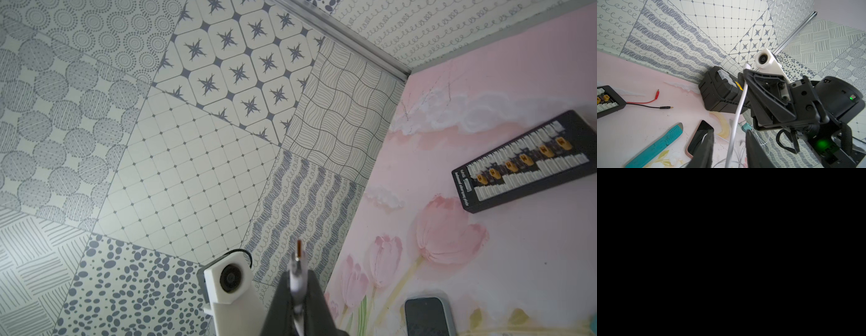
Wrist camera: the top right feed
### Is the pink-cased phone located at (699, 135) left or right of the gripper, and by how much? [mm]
Maybe 117 millimetres left.

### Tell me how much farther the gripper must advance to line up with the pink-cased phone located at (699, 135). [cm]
17.2 centimetres ahead.

